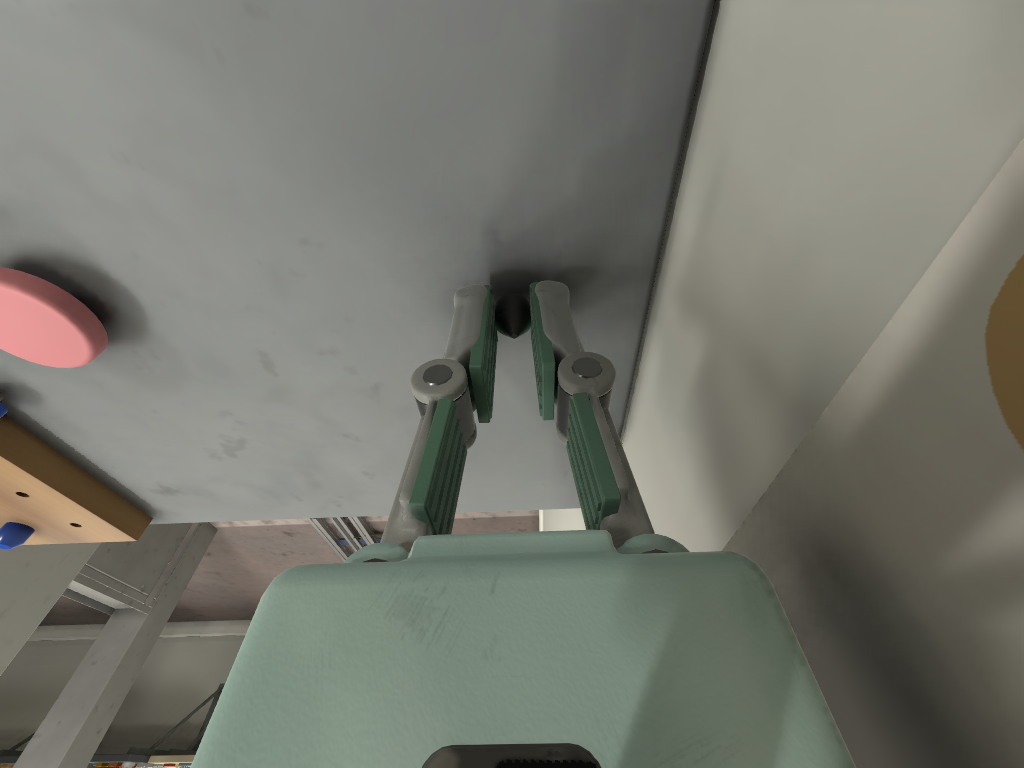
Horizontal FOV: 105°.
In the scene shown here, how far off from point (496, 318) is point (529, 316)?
12 millimetres

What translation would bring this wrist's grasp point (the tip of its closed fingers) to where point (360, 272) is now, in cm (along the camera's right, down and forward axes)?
(-5.6, -2.5, 1.0)

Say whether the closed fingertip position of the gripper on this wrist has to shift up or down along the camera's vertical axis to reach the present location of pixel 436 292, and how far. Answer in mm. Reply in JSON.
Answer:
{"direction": "up", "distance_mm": 19}

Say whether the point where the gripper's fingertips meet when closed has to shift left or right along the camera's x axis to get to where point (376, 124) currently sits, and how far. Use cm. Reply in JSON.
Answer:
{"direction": "left", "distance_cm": 3.9}

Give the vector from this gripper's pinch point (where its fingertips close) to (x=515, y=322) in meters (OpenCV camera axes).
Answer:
(0.001, -0.005, 0.001)

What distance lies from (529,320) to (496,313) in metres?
0.012

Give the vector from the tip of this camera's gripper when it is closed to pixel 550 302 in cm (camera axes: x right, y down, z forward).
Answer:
(1.2, -1.0, -1.0)

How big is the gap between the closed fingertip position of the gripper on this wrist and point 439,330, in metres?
0.042

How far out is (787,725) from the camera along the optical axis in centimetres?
4.1

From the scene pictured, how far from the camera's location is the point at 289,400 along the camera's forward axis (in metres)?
0.192

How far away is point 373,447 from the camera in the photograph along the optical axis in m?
0.218

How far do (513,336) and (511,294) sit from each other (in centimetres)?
1.7

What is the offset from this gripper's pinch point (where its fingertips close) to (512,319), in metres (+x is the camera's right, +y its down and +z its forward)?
(0.000, -0.006, 0.001)

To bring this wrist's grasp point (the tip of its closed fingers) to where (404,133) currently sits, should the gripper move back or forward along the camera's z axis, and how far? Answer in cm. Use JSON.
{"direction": "back", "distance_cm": 2.1}

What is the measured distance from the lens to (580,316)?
15.9 centimetres

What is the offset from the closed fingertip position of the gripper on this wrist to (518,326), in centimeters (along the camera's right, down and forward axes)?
(0.2, -0.3, 0.1)

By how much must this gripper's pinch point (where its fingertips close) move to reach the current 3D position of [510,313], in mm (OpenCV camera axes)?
(-1, -8, 1)

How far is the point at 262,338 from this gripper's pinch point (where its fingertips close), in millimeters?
110

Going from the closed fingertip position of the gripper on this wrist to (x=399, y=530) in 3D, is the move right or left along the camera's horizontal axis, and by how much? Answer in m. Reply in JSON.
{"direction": "left", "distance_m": 0.024}

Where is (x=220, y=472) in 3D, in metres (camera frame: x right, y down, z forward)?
(-0.173, 0.053, 0.234)
